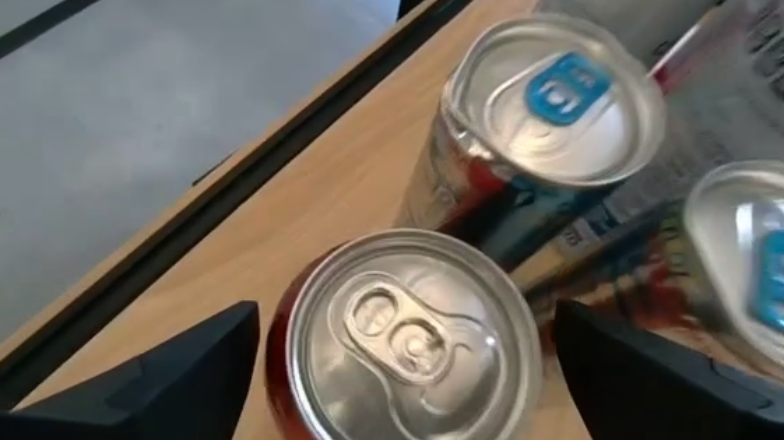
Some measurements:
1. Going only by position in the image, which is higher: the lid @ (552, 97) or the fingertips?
the lid @ (552, 97)
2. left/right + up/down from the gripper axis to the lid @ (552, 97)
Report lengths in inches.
right by 1.5 in, then up by 2.0 in
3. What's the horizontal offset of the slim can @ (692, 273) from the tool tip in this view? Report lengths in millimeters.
right by 66 mm
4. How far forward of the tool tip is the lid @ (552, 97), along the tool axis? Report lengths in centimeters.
approximately 2.3 cm
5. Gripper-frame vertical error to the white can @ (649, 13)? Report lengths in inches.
up by 3.0 in
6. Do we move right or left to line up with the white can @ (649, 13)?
right
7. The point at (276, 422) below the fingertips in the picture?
yes
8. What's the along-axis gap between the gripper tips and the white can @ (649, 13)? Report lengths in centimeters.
approximately 7.8 cm
